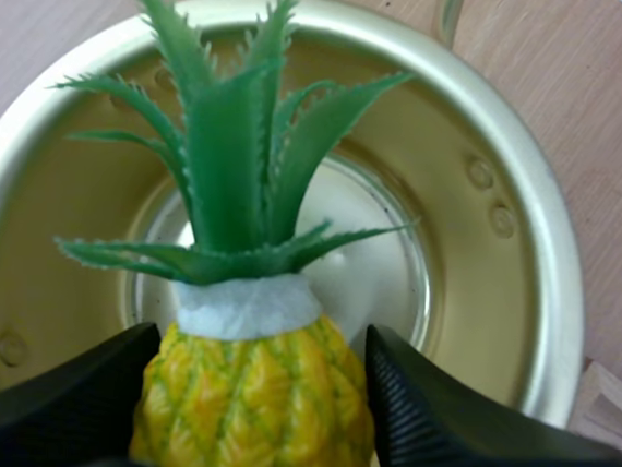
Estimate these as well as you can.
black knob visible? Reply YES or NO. NO.
Where in the image do you see the pineapple, and how far from the camera (in inches)? (x=255, y=398), 3 inches
How far is the spot at pixel (x=131, y=236) from me, looking through this camera in inches? 6 inches.
How far away does the spot at pixel (x=69, y=59) sit from the point where this was shot in inches? 4 inches.
